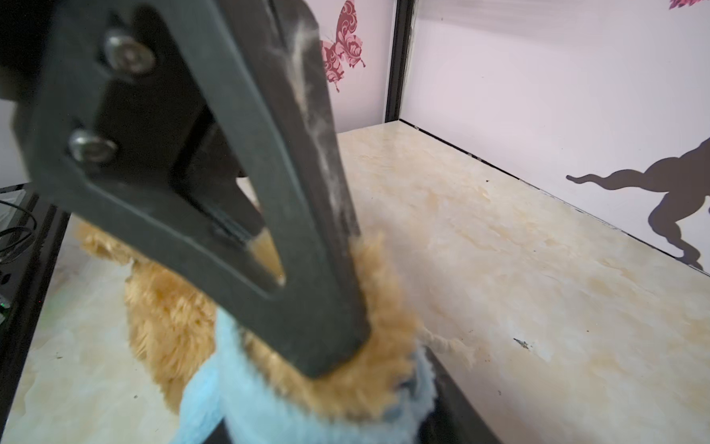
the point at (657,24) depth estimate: 358 mm
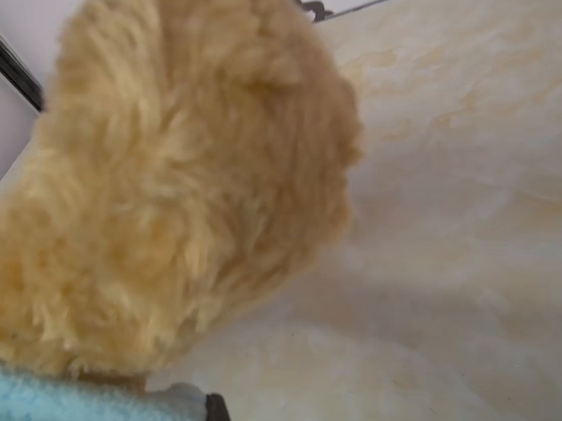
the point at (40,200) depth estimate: 53 mm
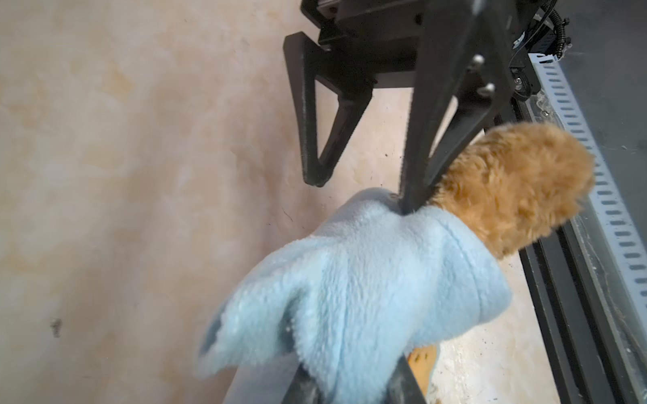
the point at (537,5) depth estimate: 289 mm
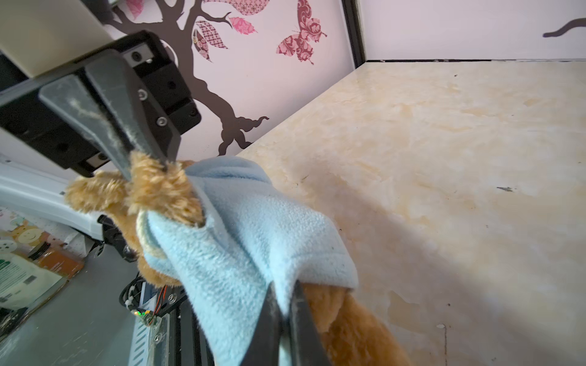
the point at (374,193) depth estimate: 330 mm
